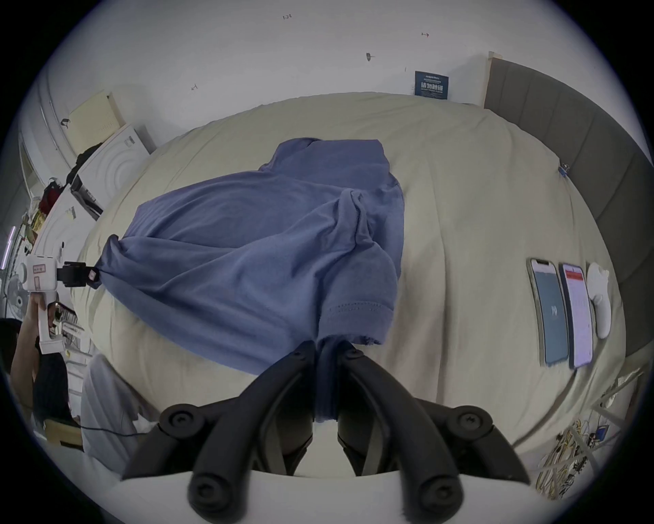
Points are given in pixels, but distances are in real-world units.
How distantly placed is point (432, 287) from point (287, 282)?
0.14 m

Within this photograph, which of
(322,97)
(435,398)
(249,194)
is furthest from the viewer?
(322,97)

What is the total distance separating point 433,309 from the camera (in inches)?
6.37

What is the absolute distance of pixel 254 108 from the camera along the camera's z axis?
0.69 m

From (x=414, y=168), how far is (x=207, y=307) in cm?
34.0

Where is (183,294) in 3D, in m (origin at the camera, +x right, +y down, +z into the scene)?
(-0.167, 0.037, 0.183)

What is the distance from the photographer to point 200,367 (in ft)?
0.54

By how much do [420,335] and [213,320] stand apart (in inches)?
7.89

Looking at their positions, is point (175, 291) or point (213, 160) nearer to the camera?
point (175, 291)

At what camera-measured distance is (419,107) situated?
43.9 cm

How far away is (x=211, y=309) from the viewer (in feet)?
0.57

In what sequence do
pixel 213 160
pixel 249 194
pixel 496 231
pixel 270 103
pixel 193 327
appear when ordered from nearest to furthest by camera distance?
pixel 193 327
pixel 496 231
pixel 249 194
pixel 213 160
pixel 270 103

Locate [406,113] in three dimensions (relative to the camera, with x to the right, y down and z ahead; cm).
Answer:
(22.0, -41.3, 40.5)

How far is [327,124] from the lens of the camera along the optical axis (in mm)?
399

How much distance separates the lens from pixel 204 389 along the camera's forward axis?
15.1cm

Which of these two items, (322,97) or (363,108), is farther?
(322,97)

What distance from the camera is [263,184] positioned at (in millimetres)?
261

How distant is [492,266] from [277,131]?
0.53m

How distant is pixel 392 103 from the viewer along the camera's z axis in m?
0.47

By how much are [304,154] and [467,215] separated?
0.25m

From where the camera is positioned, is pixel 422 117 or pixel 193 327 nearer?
pixel 193 327

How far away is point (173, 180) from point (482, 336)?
0.70 metres

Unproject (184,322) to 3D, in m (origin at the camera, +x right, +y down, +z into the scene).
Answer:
(-0.160, 0.067, 0.171)
